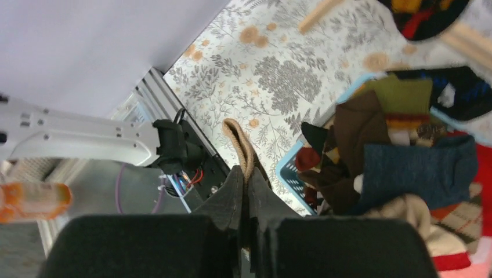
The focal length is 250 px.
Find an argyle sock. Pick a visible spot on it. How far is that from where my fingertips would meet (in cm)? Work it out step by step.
Where the fingertips would meet: at (247, 172), depth ≈ 14.9 cm
Argyle sock: at (462, 91), depth ≈ 32.4 cm
Forward = object depth - fingertip depth = 32.4 - 14.9 = 17.5 cm
Right of the fingertips ≈ 28.0 cm
Down from the fingertips ≈ -8.4 cm
Total distance = sqrt(forward^2 + right^2 + down^2) = sqrt(17.5^2 + 28.0^2 + (-8.4)^2) = 34.1 cm
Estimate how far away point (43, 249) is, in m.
0.73
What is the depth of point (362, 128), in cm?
29.6
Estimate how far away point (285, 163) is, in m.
0.39
